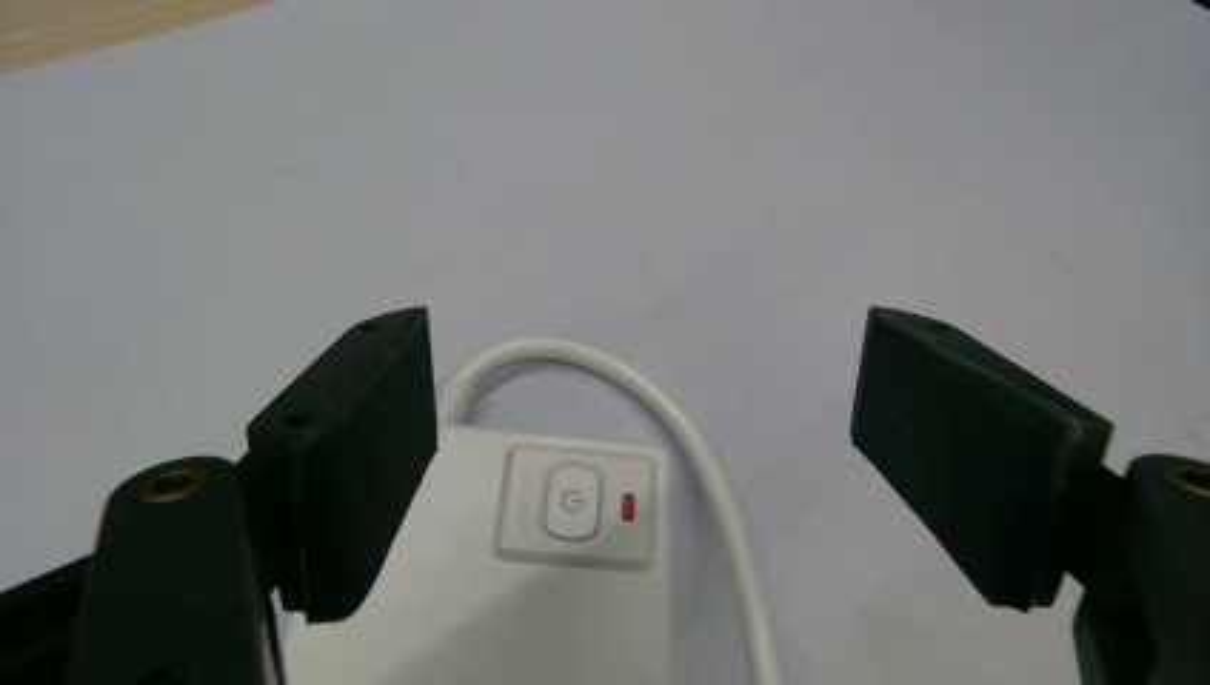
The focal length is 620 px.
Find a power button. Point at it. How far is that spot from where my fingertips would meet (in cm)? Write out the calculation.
Where the fingertips would meet: at (660, 354), depth ≈ 11.2 cm
Power button: at (569, 500), depth ≈ 15.2 cm
Forward = object depth − fingertip depth = 15.2 − 11.2 = 4.0 cm
Right of the fingertips ≈ -1.9 cm
Down from the fingertips ≈ 3.7 cm
Straight-line distance = √(forward² + right² + down²) = √(4.0² + (-1.9)² + 3.7²) = 5.8 cm
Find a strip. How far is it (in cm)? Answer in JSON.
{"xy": [458, 569], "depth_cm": 14.5}
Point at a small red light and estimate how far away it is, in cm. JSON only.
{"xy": [629, 506], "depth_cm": 15.2}
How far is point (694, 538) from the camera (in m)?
0.175
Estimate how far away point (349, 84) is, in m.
0.270
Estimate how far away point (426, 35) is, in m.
0.291
